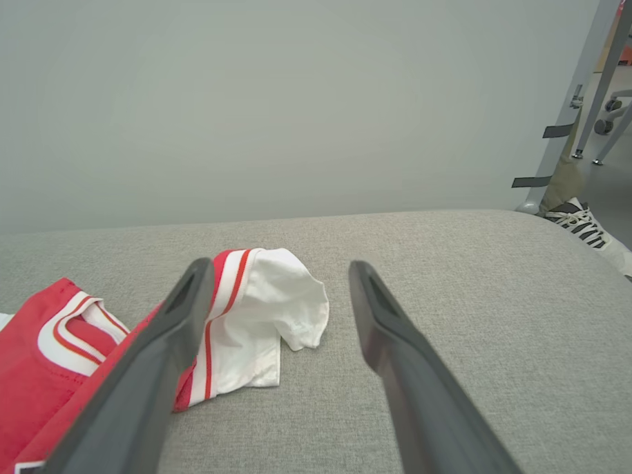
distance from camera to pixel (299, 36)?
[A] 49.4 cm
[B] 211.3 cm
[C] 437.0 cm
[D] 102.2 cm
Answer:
A
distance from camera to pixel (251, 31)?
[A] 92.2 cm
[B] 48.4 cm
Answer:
B
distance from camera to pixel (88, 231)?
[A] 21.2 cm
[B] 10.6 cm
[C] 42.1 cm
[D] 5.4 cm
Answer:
C
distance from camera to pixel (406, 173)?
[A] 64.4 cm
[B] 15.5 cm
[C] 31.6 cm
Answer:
A
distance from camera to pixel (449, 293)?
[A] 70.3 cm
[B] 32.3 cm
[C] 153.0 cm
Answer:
B
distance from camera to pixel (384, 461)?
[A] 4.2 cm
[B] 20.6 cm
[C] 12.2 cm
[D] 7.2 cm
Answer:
B
